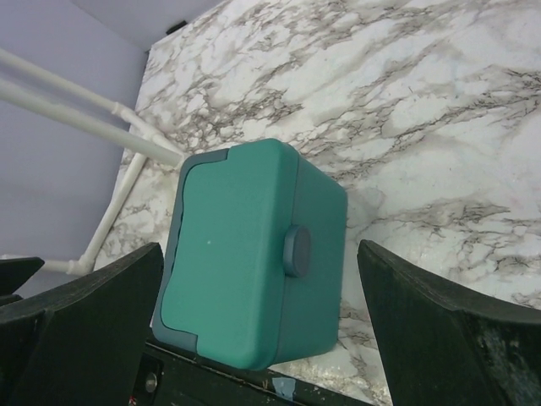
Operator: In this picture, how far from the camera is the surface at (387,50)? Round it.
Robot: about 0.45 m
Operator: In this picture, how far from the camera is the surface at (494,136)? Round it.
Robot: about 0.34 m
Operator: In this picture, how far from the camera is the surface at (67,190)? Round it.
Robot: about 0.79 m
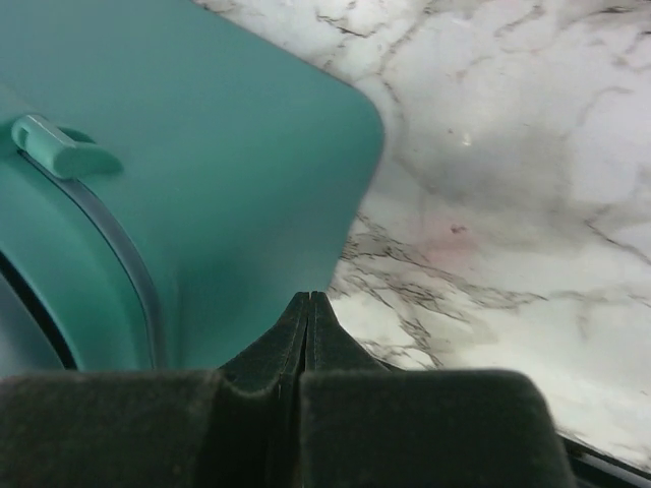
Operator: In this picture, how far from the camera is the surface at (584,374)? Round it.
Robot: about 0.18 m
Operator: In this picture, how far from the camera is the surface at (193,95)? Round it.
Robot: about 0.14 m
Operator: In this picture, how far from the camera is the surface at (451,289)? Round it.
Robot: about 0.20 m
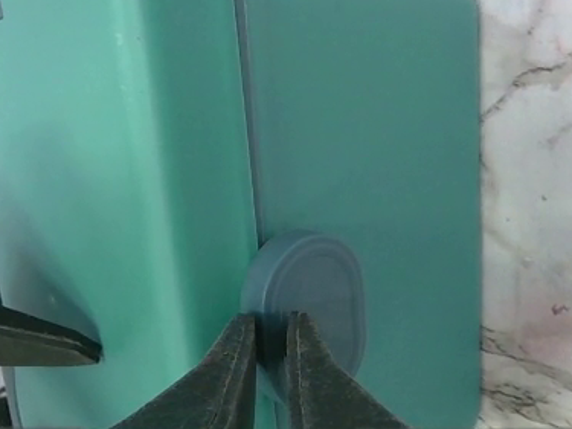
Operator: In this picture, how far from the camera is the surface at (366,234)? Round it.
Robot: about 0.18 m
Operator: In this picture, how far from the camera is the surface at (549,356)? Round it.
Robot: about 0.24 m
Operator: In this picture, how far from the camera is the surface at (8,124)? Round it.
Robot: about 0.18 m
